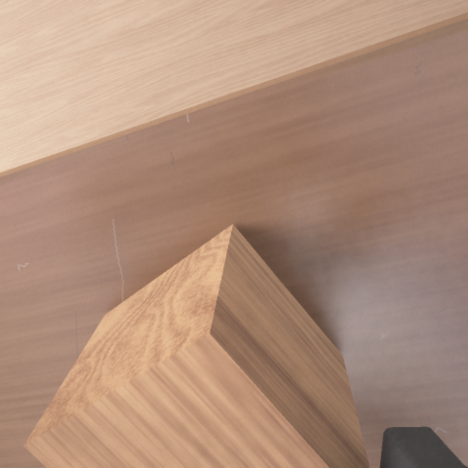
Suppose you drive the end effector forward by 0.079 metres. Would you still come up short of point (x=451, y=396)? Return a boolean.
False
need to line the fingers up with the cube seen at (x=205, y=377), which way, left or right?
right
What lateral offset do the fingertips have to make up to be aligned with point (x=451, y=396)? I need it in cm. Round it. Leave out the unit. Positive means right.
+9
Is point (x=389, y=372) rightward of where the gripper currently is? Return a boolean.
True
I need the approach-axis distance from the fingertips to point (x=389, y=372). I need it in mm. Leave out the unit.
40
